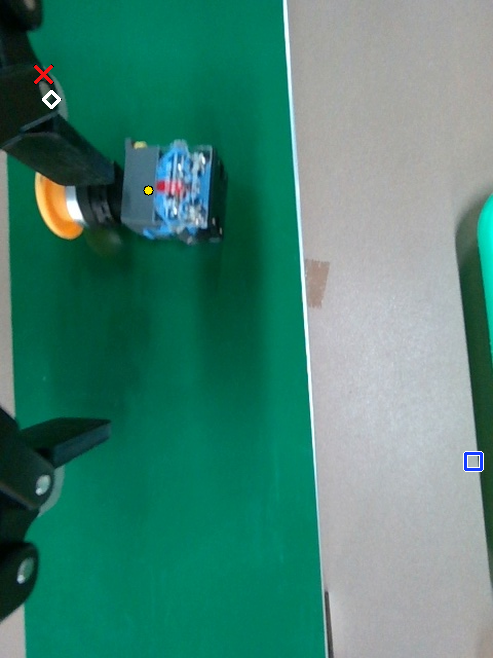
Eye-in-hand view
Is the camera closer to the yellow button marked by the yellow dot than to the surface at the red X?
no
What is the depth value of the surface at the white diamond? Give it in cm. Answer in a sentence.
The surface at the white diamond is at a depth of 11.0 centimeters.
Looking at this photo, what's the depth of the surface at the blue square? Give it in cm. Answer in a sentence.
The image puts the surface at the blue square at a depth of 22.7 centimeters.
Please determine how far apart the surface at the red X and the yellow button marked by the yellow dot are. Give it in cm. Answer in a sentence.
The direct distance between the surface at the red X and the yellow button marked by the yellow dot works out to 6.0 centimeters.
